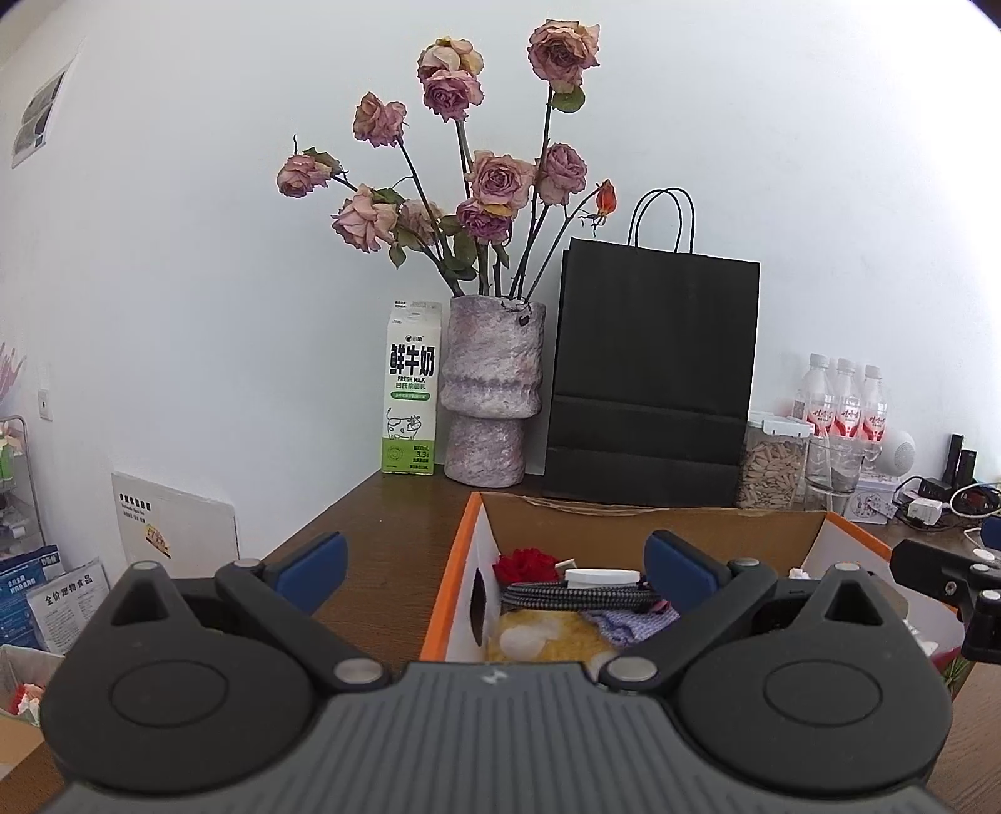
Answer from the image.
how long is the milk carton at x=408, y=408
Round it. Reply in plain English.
Based on the photo, the length of the milk carton at x=408, y=408 is estimated at 23 cm.

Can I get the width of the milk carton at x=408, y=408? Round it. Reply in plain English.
The real width of the milk carton at x=408, y=408 is roughly 7 cm.

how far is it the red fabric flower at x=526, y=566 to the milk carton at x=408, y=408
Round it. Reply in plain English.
distance from the red fabric flower at x=526, y=566 to the milk carton at x=408, y=408 is roughly 34 cm

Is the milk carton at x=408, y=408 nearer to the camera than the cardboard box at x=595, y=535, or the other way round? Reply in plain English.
The nearer to the camera, of the cardboard box at x=595, y=535 and the milk carton at x=408, y=408, is the cardboard box.

